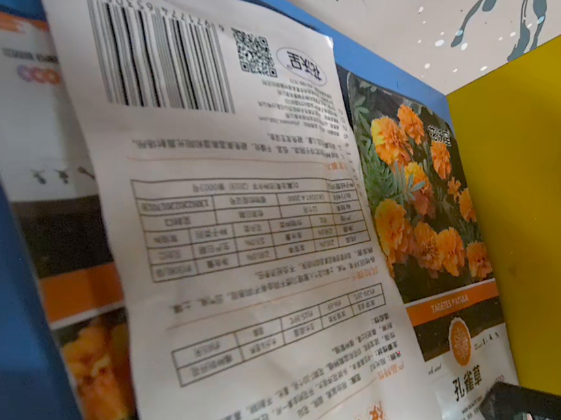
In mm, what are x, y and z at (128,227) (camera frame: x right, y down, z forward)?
(-36, 5, 126)

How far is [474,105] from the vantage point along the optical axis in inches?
11.12

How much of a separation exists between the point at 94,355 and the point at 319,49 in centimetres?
14.5

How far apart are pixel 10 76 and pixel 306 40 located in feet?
0.36

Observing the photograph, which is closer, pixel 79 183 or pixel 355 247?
pixel 79 183

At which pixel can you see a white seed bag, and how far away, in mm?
(247,247), 146 mm

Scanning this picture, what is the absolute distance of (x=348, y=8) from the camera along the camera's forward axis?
0.45 m

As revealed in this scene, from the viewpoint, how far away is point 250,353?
0.441 ft

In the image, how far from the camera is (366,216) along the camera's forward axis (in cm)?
18.9

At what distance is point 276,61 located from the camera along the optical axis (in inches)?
7.04

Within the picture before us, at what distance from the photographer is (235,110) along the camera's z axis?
158 mm

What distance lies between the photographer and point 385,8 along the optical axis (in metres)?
0.45

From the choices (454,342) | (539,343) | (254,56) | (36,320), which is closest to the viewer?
(36,320)

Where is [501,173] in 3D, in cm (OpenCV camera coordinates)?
(14.3, -2.3, 26.2)

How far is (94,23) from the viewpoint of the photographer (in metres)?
0.14

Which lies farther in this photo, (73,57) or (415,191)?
(415,191)

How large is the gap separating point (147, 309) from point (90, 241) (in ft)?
0.07
